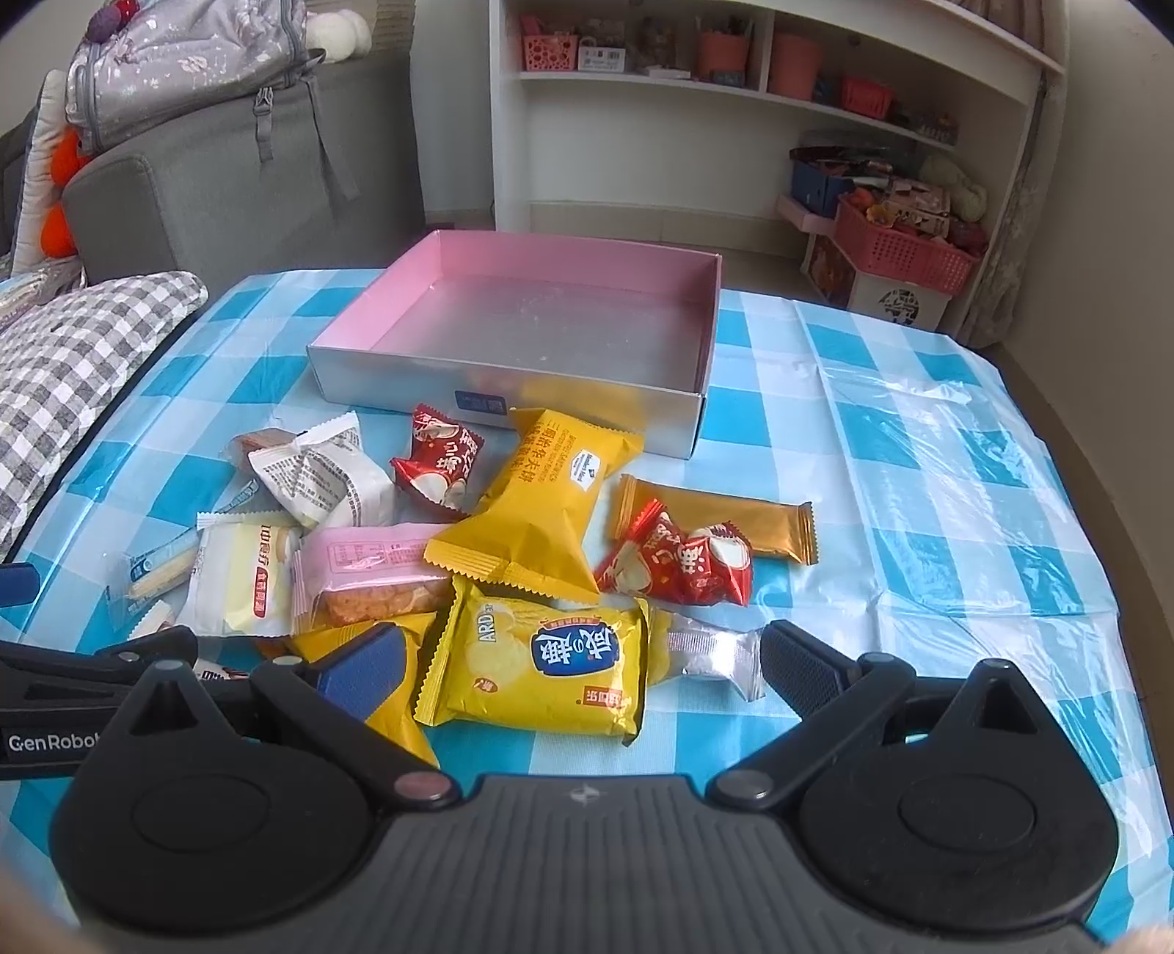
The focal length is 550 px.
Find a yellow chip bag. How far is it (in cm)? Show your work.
Position in the image: (543, 668)
Edges: (437, 650), (644, 676)
Size in the image = √((644 − 437)² + (676 − 650)²) = 209 px
True size ≈ 8.3 cm
Distance = focal length × true size ÷ size in the image = 550 × 8.3 ÷ 209 = 21.8 cm
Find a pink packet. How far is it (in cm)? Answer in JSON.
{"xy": [367, 566], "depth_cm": 21.4}
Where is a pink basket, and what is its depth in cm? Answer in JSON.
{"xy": [902, 247], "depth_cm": 83.7}
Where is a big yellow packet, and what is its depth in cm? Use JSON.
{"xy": [537, 514], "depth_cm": 22.4}
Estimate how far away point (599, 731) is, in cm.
19.5
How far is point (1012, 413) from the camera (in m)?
0.37
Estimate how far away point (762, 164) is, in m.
1.10
